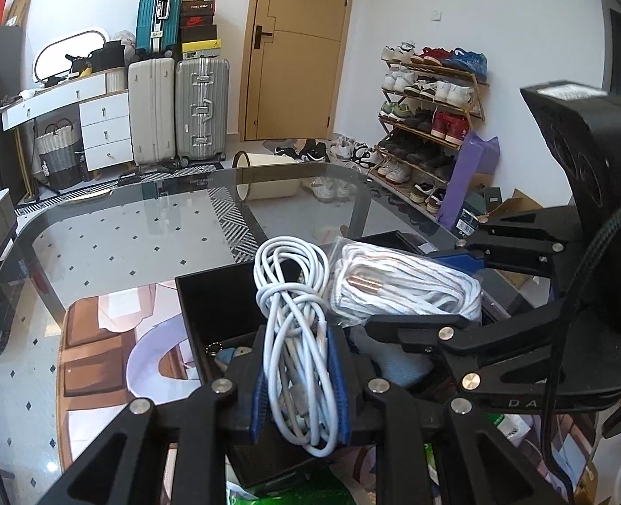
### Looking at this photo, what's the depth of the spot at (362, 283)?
15.8cm.

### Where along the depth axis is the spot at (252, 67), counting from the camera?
182.9cm.

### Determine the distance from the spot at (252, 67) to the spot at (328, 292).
232.4cm.

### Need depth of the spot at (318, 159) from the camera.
172.8cm.

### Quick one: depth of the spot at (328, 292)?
15.6cm.

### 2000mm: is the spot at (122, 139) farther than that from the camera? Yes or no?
No.

